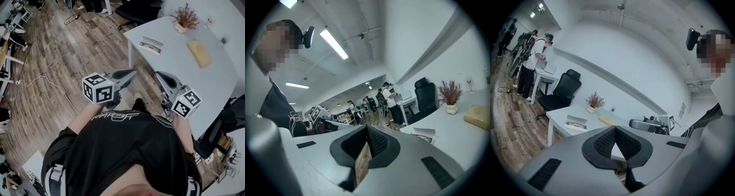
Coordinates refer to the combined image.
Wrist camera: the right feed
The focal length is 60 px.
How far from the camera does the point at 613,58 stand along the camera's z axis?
1.10 metres

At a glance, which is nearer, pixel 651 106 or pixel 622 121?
pixel 622 121

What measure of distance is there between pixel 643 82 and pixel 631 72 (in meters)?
0.33

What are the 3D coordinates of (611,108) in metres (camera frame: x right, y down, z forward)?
(-0.055, 0.237, 1.267)

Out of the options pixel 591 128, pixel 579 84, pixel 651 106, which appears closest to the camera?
pixel 591 128

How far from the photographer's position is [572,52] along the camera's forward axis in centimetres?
101.5

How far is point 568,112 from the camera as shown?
445 mm

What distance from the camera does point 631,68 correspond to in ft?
3.70

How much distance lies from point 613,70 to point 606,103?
0.71m

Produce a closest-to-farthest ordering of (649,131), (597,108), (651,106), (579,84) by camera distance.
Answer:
(649,131) < (597,108) < (579,84) < (651,106)

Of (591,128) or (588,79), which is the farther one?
(588,79)

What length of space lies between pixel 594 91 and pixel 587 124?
34.39 inches

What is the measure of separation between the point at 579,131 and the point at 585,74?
123.3 cm

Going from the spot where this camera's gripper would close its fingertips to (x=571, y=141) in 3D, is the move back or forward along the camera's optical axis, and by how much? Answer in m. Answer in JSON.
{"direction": "back", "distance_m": 0.056}

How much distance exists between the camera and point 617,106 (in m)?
1.28

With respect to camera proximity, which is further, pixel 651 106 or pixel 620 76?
pixel 651 106

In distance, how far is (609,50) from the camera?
1.08 m

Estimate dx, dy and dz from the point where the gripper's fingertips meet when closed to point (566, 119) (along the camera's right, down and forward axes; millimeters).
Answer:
(-366, 108, 239)

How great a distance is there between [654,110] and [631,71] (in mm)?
1173

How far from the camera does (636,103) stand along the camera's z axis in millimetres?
1308

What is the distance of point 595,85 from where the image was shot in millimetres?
1227

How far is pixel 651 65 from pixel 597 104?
1.47 metres

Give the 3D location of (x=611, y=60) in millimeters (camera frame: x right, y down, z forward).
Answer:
(-60, -792, 1095)

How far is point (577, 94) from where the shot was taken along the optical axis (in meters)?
1.19

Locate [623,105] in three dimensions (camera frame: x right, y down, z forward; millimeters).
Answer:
(220, 172, 1287)

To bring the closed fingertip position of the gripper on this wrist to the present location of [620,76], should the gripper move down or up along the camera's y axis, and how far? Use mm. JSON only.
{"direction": "up", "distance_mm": 485}

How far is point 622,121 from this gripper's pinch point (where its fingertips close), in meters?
1.09
